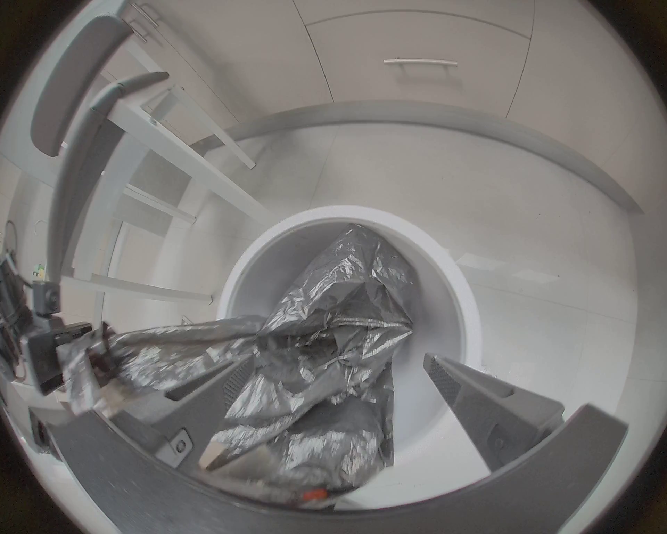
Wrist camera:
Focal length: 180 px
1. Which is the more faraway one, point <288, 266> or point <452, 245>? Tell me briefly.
Probably point <452, 245>.
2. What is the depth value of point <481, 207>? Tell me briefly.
Depth: 13.0in.
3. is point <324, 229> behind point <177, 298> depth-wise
nope
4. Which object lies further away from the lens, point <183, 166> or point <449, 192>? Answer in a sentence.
Point <449, 192> is farther.
